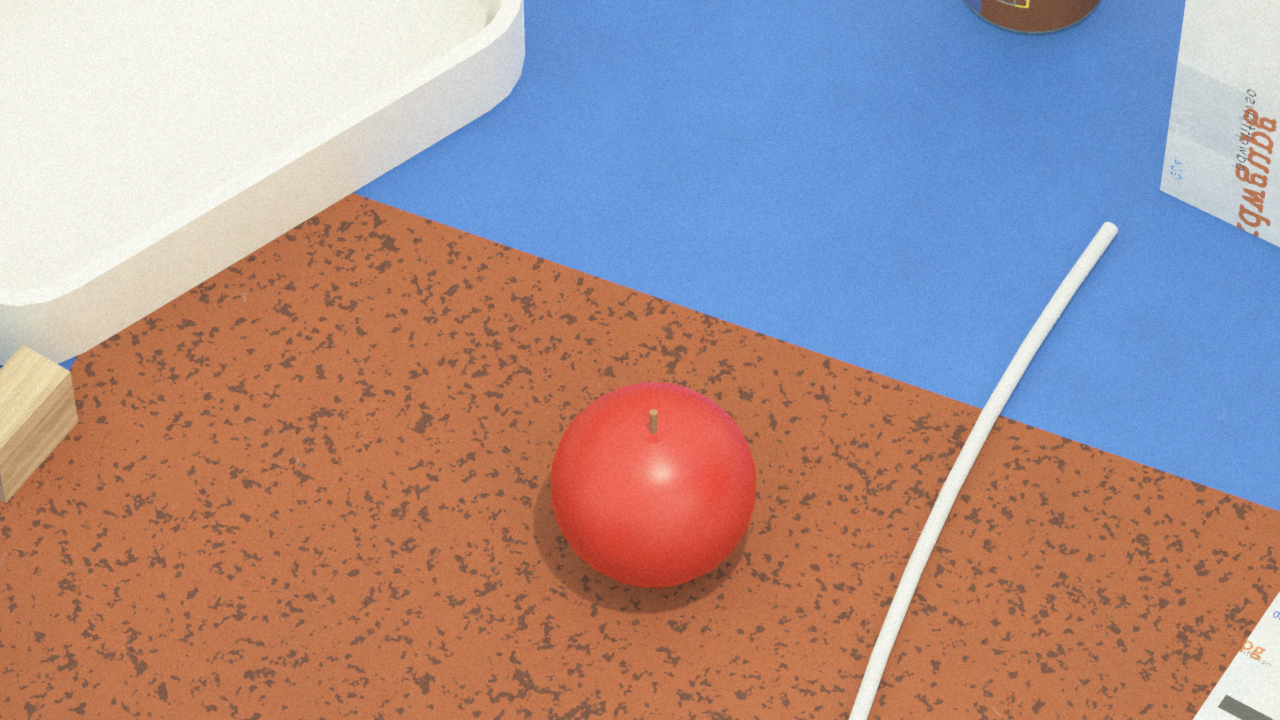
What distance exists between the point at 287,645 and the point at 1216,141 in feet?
1.16

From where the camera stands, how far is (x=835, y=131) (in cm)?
172.4

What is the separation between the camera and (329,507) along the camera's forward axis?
163.2 cm

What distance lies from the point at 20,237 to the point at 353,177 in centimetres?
11.4

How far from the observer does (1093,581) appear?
1.61 metres

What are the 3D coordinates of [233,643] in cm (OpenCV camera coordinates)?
(-13.0, 9.1, 160.2)

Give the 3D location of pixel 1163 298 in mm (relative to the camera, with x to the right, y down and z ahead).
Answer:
(176, -21, 1682)

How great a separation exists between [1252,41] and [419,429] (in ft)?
0.98

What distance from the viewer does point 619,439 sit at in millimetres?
1576

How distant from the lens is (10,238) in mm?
1692

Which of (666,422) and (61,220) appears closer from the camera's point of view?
(666,422)

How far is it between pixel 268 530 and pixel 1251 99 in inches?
13.82

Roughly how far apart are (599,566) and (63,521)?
17.9 cm

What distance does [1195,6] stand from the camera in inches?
64.00

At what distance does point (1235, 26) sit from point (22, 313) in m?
0.41

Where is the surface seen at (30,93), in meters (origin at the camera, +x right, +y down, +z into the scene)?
(-0.210, -0.092, 1.729)

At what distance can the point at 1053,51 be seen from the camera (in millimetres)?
1745

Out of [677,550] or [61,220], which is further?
[61,220]

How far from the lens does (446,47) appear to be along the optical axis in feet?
5.71

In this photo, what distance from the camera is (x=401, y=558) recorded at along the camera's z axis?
162.1cm
